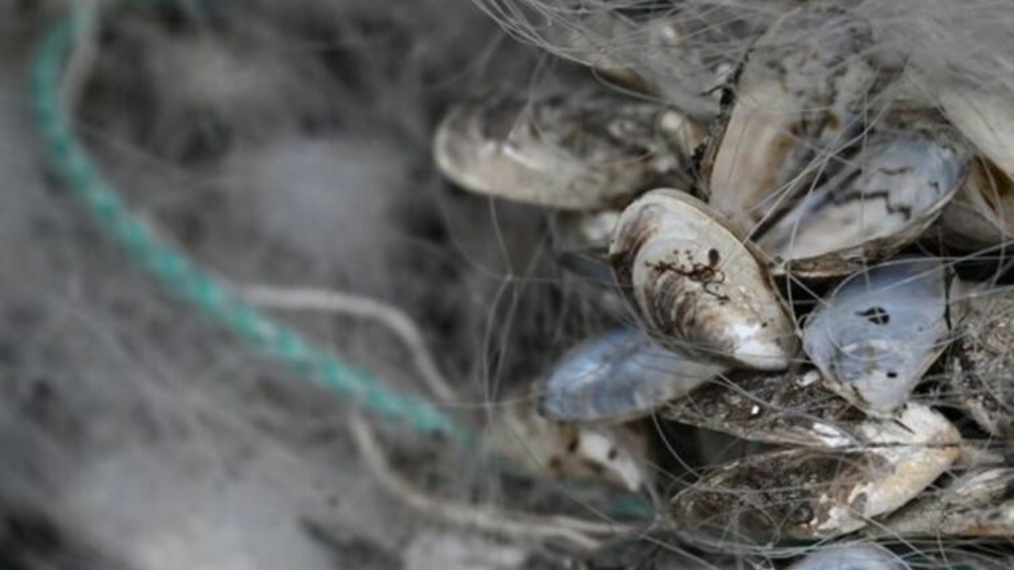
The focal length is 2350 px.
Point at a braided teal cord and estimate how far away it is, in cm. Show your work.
Position in the image: (195, 275)
Endpoints: (31, 98), (475, 448)
Span in the image = sqrt((475 - 31)^2 + (448 - 98)^2) = 565 px
Actual span ≈ 5.8 cm
Distance = focal length * actual span / span in the image = 2350 * 5.8 / 565 = 24.1 cm
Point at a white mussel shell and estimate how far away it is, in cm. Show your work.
Position in the image: (822, 484)
Endpoints: (680, 522), (961, 443)
Span in the image = sqrt((961 - 680)^2 + (522 - 443)^2) = 292 px
Actual span ≈ 2.2 cm
Distance = focal length * actual span / span in the image = 2350 * 2.2 / 292 = 17.7 cm
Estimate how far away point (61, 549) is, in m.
0.24
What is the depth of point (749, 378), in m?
0.19
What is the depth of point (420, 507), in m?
0.22
